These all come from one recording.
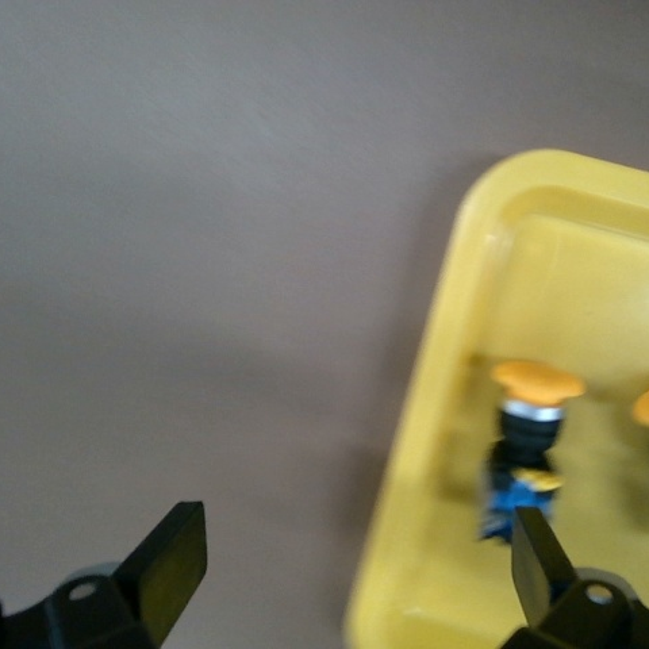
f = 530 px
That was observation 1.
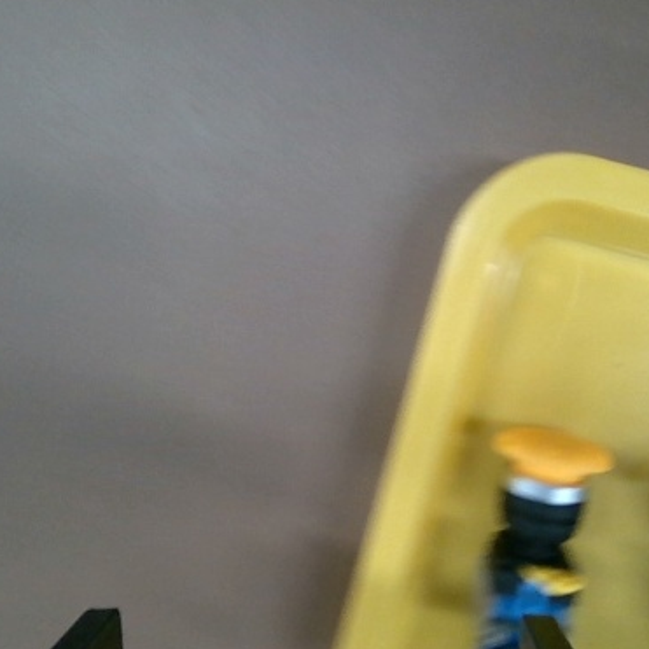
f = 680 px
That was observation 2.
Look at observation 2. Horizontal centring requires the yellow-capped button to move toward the left.
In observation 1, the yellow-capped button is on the right.
